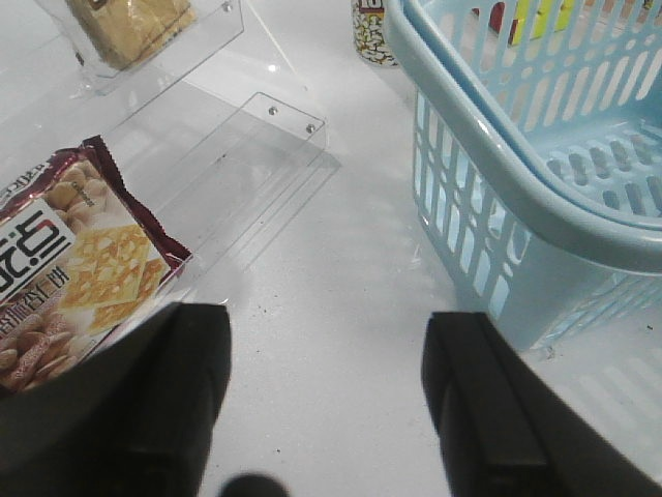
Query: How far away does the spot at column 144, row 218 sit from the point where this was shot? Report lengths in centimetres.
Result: 35.2 cm
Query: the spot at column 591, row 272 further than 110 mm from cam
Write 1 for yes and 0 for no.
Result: 1
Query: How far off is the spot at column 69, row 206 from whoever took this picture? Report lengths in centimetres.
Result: 30.3 cm
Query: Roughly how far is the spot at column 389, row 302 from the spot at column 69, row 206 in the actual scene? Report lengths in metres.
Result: 0.226 m
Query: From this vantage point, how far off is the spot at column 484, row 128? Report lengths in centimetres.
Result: 22.7 cm
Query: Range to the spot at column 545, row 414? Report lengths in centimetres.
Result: 7.9 cm
